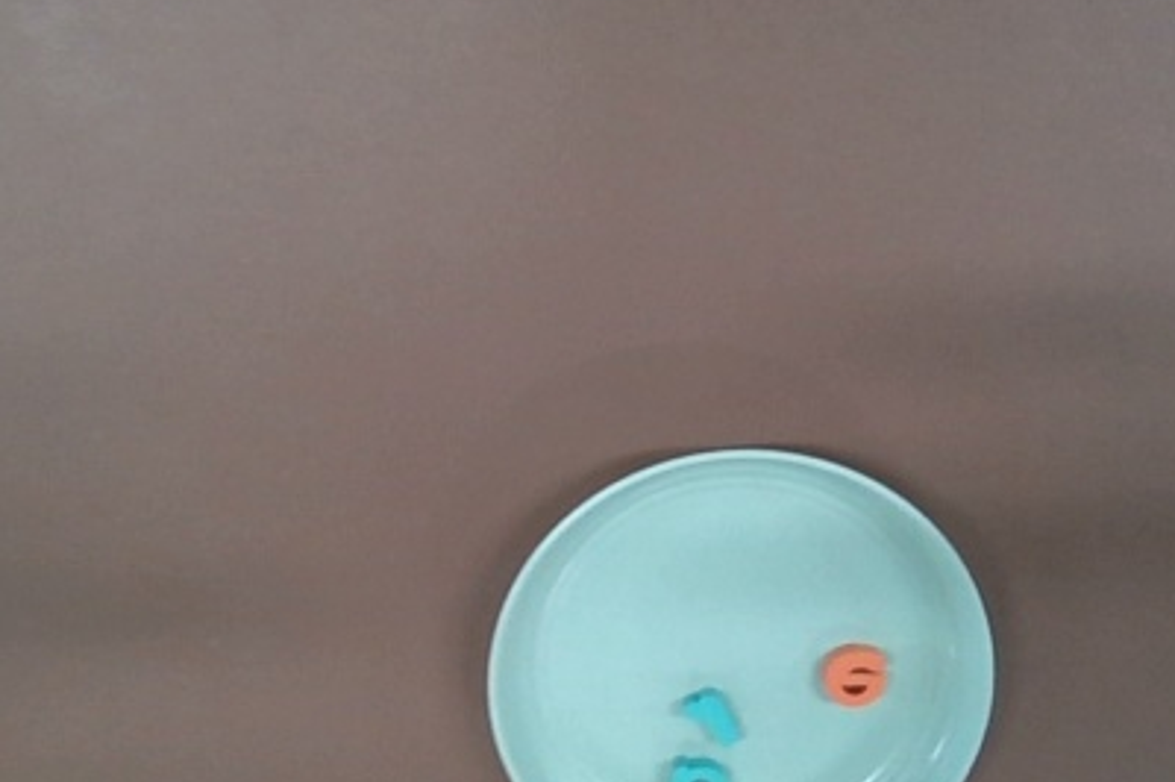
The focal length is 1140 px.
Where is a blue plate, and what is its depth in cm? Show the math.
Location: (718, 571)
Opposite edges: (492, 677), (991, 677)
Apparent size = 991 - 492 = 499 px
Physical size ~ 19.6 cm
Distance = focal length * physical size / apparent size = 1140 * 19.6 / 499 = 44.8 cm
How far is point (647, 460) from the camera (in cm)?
44.8
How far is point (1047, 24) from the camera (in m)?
0.397
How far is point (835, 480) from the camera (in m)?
0.429
